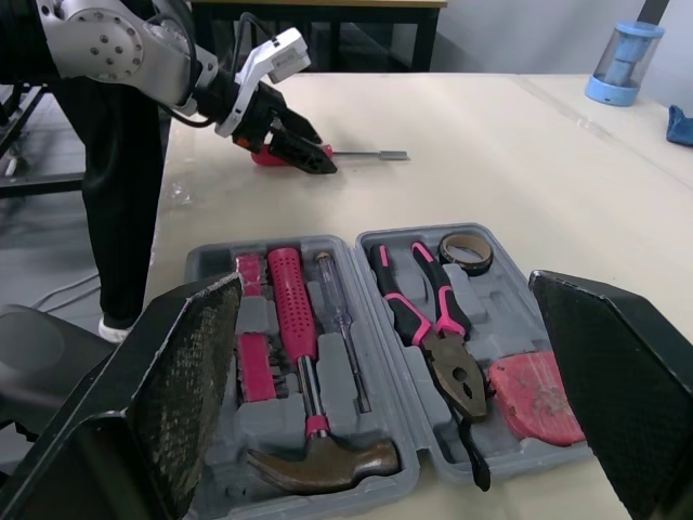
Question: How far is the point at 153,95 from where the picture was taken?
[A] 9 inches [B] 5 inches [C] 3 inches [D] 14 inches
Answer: [D] 14 inches

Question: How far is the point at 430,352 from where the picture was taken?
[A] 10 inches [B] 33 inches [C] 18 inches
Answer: [A] 10 inches

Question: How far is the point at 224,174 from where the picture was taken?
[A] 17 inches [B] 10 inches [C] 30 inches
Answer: [A] 17 inches

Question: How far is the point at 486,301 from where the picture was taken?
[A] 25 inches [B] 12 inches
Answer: [B] 12 inches

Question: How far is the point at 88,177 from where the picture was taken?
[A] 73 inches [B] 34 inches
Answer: [B] 34 inches

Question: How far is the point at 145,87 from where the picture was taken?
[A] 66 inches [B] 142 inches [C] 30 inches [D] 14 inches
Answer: [D] 14 inches

